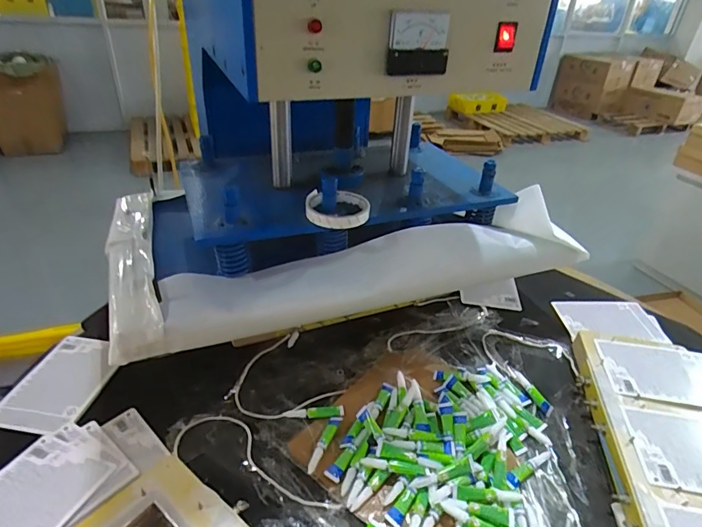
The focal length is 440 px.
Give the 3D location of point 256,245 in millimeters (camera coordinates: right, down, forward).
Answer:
(-126, -24, 585)

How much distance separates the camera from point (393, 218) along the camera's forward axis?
2.088 ft

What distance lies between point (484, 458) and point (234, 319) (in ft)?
1.172

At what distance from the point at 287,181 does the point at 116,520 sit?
0.478m

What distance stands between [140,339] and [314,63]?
360 mm

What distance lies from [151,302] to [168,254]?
0.671ft

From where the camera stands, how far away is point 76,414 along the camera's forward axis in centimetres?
59.2

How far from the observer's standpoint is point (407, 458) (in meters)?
0.536

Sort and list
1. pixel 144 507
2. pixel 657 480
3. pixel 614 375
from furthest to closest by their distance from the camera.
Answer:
pixel 614 375, pixel 657 480, pixel 144 507

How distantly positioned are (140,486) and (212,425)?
0.387 ft

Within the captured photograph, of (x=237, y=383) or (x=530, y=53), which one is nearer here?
(x=530, y=53)

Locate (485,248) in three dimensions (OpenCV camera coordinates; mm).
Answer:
(203, -22, 667)

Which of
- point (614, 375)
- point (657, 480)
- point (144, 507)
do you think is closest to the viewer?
point (144, 507)

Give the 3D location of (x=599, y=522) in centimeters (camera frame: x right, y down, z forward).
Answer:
(28.9, 30.2, 51.4)

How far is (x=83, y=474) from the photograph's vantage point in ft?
1.712

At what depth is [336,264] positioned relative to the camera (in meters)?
0.613

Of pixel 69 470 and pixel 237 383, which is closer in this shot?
pixel 69 470

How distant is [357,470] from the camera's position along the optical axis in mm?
532

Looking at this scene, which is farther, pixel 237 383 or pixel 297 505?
pixel 237 383

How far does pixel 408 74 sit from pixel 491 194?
0.289 m

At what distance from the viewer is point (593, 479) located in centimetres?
55.8

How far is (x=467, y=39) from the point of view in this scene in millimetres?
472

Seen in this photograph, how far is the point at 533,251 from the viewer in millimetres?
688
